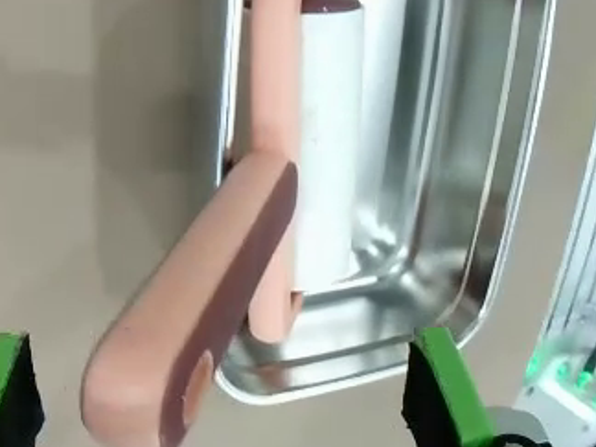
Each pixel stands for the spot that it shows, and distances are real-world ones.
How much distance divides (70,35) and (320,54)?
0.277 ft

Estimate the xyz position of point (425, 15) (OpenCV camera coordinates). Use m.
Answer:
(0.055, -0.085, 0.267)

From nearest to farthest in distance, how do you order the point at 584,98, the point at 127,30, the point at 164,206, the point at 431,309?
the point at 127,30
the point at 164,206
the point at 431,309
the point at 584,98

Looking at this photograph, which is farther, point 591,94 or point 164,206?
point 591,94

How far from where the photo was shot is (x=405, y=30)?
0.268 metres

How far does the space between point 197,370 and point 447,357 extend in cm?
4.9

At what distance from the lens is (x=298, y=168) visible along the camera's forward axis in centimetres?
21.2

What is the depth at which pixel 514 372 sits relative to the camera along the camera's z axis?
0.412 meters

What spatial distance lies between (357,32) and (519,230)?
191 millimetres

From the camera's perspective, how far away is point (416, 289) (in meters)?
0.302

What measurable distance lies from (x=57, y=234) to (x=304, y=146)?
9.9cm

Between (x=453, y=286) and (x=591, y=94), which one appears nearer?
(x=453, y=286)

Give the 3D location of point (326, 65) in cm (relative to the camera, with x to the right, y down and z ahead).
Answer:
(0.9, -4.8, 20.2)

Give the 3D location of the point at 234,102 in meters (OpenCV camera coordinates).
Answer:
(-0.019, -0.037, 0.203)

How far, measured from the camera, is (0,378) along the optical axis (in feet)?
0.371

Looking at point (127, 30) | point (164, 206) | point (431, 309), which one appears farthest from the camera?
point (431, 309)

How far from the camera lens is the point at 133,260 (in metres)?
0.256

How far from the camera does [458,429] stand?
0.110 metres

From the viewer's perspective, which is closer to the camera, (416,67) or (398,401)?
(416,67)

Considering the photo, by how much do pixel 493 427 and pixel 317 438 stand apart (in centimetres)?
25.6

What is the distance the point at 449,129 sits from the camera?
0.924ft

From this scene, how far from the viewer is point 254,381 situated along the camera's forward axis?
0.245 m
